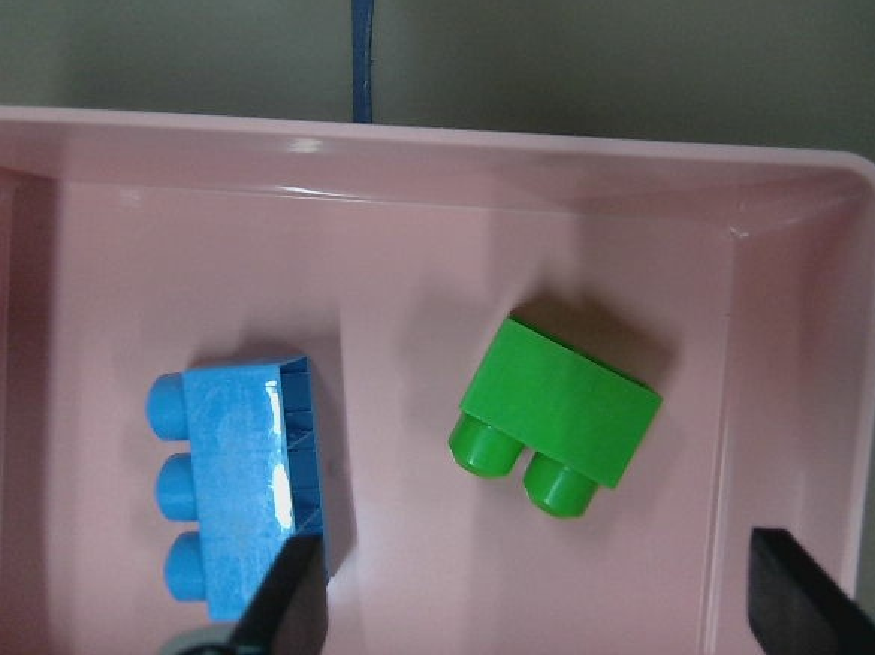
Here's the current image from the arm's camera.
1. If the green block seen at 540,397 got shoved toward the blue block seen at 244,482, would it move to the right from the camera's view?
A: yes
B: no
B: no
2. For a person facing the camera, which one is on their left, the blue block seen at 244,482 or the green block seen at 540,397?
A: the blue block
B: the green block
B: the green block
